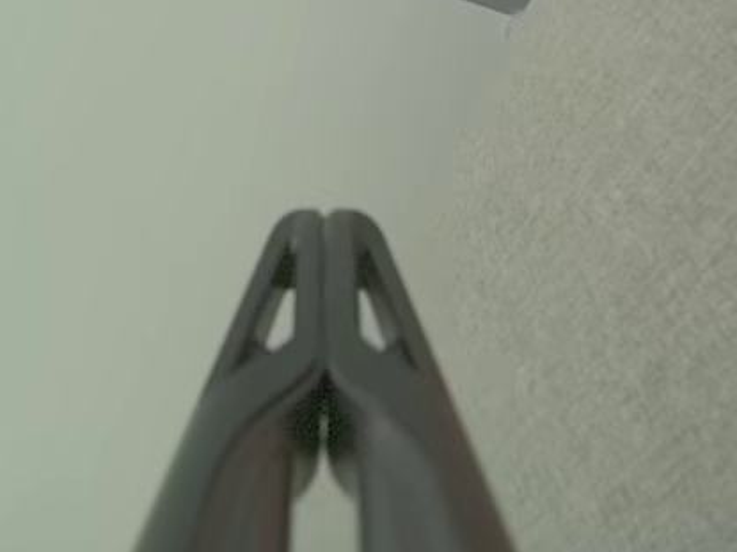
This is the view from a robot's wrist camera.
- point (41, 293) or point (503, 293) nearer to camera
- Point (503, 293)
- From where the camera sits, does point (640, 16) lie nearer than point (61, 25)? True or false?
- True
- the depth at point (331, 82)? Roughly is fine.
- 73 cm
